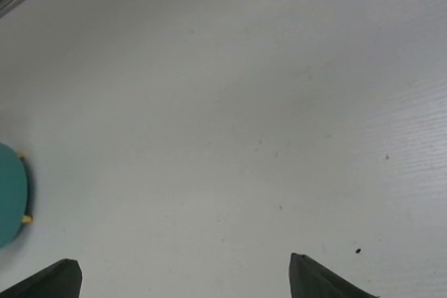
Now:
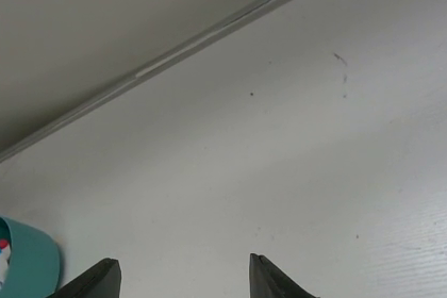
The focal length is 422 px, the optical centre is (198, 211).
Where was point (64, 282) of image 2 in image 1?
[37, 199]
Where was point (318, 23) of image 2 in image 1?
out of view
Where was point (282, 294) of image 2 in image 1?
on the gripper
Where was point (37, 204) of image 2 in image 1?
[0, 105]
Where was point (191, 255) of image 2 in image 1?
[177, 173]
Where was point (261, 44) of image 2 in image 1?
out of view
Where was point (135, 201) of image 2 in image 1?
[109, 103]
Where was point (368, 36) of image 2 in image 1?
out of view
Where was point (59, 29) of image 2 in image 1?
out of view
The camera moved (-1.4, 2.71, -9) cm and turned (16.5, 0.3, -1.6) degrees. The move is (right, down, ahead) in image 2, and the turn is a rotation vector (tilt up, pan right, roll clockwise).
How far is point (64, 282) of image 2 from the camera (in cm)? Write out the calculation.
In image 1: (37, 199)
Lens distortion: small
Corrected for the turn = (37, 199) rotated by (-16.5, -0.3, 1.6) degrees = (28, 318)
Parallax in x = 28 - 64 = -36 px
Pixels from centre = 28 - 198 = -170 px
Depth = (focal length * move right - pixels from centre * move ahead) / parallax = (422 * (-1.4) - (-170) * (-9)) / (-36) = (-590.8 - 1530) / (-36) = -2120.8 / (-36) = 58.9 cm
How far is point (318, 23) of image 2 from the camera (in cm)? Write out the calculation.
In image 1: out of view, so can't triangulate
Estimated depth: about 48.6 cm
